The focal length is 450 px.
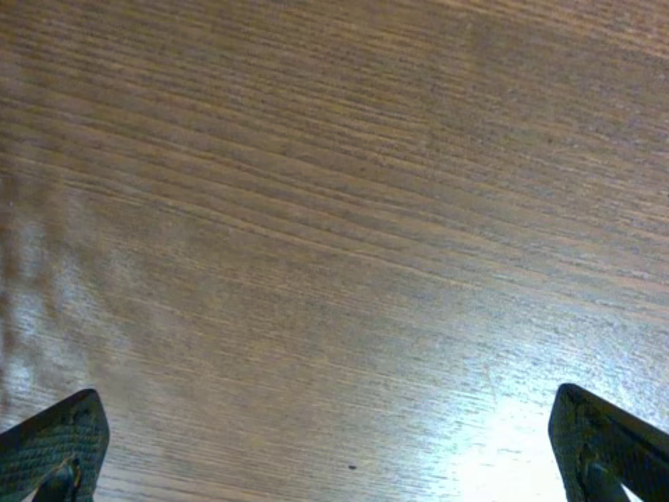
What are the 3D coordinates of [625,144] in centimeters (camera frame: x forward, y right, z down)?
(18.1, 11.7, -4.3)

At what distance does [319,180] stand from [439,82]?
6.0cm

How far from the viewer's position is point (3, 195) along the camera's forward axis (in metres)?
0.193

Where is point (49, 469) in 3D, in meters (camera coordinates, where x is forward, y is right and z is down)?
(0.076, -0.049, 0.037)

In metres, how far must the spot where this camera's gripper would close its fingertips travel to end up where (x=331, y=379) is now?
0.123

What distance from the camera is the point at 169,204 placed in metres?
0.193

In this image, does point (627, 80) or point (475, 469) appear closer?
point (627, 80)

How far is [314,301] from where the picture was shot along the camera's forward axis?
8.03 inches

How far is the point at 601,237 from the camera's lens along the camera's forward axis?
19.2 cm

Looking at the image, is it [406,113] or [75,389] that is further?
[75,389]

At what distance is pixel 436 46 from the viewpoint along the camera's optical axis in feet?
0.565

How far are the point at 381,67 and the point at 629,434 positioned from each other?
0.147 meters

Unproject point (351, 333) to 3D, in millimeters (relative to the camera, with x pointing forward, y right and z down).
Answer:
(208, 8, 38)

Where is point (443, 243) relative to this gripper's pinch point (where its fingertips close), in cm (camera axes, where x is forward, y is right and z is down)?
(10.0, 4.8, -3.7)

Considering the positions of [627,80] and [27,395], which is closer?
[627,80]

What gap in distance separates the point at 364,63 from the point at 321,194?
2.12 inches

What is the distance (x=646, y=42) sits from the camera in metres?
0.170

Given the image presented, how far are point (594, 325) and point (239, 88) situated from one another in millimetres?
185

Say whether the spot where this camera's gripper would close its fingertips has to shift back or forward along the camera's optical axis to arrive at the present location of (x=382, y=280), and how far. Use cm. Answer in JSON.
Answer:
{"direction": "forward", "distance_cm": 10.5}

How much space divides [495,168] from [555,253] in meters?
0.047

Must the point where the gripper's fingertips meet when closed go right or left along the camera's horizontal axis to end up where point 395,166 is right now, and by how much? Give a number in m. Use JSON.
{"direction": "right", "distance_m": 0.026}

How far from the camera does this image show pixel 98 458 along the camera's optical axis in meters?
0.093

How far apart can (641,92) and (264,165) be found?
15.1 cm

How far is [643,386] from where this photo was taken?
21.3 cm

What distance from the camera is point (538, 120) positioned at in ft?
0.587
